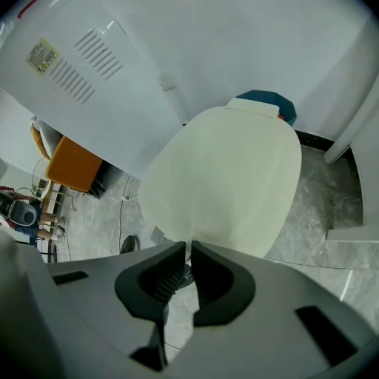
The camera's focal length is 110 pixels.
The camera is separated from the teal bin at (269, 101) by 31 cm.
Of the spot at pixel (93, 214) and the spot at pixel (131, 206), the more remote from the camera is the spot at pixel (93, 214).
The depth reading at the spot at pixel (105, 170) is 103 cm.
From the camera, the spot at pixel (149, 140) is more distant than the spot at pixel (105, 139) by 7 cm.
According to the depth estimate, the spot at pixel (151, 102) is 25 cm from the camera.
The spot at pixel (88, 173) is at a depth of 76 cm.
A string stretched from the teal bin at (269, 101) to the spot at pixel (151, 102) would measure 43 cm.
